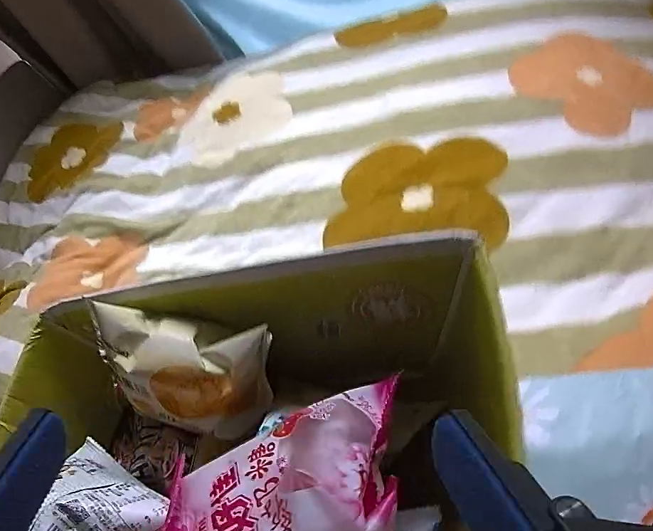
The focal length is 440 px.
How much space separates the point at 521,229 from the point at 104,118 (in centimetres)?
104.5

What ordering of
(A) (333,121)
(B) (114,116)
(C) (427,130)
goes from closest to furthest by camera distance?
(C) (427,130) → (A) (333,121) → (B) (114,116)

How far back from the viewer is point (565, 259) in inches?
18.04

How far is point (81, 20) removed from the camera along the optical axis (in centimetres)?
107.5

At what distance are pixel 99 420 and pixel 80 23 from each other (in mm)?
1337

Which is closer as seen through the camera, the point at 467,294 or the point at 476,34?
the point at 467,294

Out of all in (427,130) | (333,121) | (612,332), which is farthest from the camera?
(333,121)

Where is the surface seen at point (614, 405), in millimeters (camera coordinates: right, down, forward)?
(178, 78, 212)

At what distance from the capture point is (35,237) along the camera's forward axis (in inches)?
32.74

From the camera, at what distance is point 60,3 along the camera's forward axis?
39.70 inches

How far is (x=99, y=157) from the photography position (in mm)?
939

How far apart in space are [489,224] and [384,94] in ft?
1.11

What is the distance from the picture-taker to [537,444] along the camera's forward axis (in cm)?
21.8

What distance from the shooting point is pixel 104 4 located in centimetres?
105.9

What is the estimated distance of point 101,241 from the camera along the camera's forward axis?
2.604 ft

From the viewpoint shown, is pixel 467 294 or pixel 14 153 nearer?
pixel 467 294

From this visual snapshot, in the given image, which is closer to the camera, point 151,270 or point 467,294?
point 467,294

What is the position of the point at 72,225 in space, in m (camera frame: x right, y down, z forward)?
(-0.535, -0.092, 0.814)

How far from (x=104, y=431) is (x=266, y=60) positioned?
35.24 inches

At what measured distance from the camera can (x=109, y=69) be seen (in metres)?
1.22

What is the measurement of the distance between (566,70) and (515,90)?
11.0 cm

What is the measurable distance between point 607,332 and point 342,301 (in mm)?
334

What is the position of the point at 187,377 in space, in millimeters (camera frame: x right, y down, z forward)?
(-68, 56, 203)
